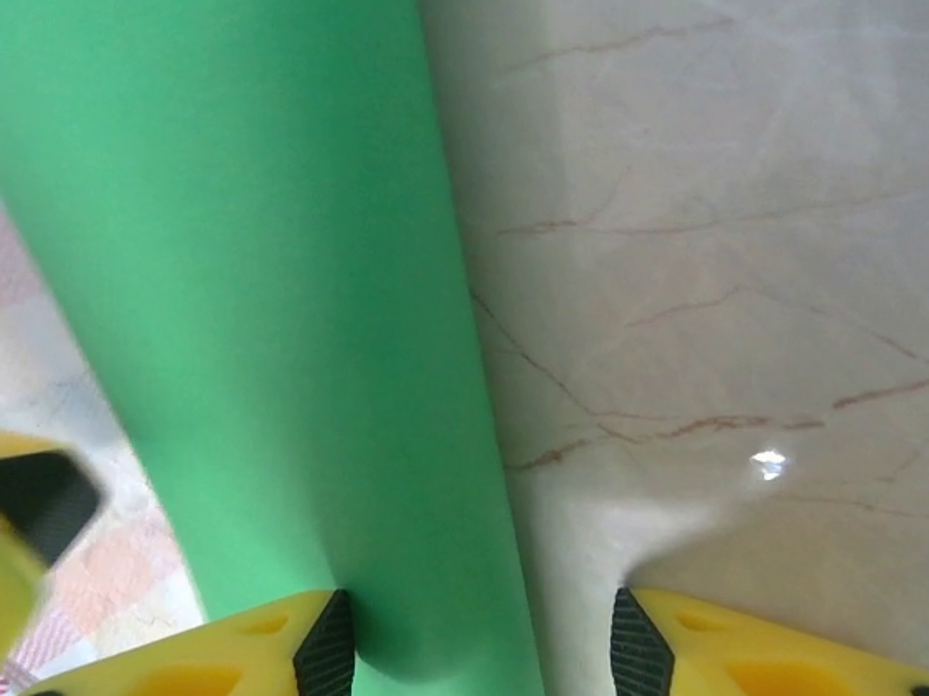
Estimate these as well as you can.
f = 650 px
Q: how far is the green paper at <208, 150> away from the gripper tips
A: 71 millimeters
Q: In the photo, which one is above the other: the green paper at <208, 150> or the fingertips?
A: the green paper at <208, 150>
